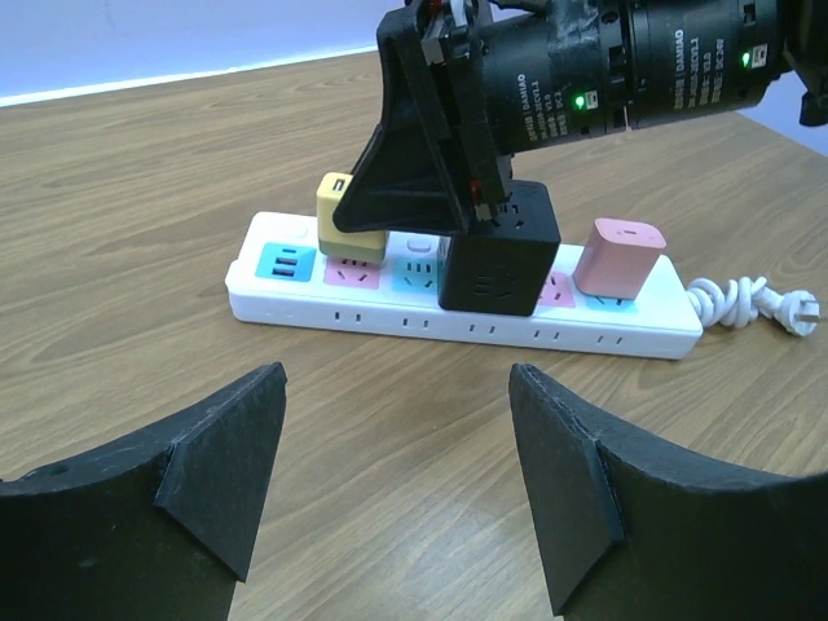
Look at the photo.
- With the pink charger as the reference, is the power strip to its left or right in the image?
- Left
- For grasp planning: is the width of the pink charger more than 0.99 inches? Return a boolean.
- True
